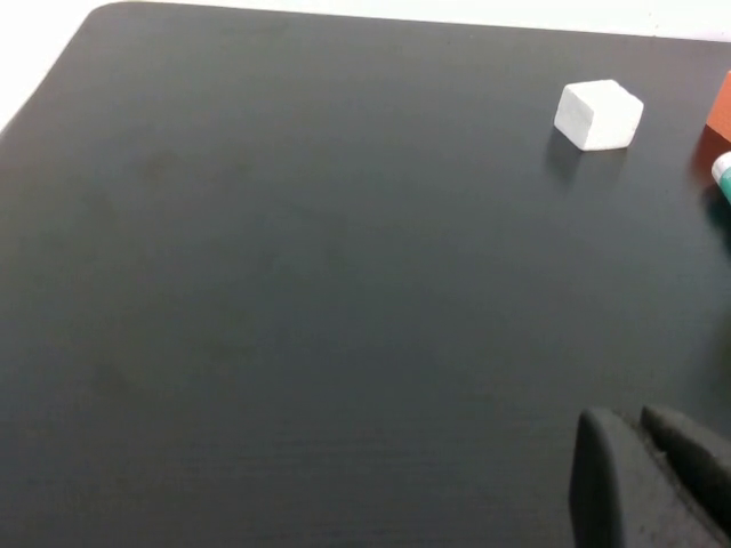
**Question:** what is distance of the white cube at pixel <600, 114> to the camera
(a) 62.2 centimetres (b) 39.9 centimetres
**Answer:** b

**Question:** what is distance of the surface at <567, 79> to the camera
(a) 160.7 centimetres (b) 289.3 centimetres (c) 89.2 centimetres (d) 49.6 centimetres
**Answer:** d

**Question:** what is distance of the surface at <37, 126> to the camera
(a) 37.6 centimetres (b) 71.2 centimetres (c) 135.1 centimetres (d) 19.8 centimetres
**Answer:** a

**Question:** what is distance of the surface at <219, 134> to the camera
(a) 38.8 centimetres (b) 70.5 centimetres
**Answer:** a

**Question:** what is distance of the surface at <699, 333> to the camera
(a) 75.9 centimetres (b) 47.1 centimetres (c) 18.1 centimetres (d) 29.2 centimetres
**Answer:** d

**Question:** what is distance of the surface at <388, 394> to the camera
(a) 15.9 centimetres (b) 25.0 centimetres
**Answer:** b

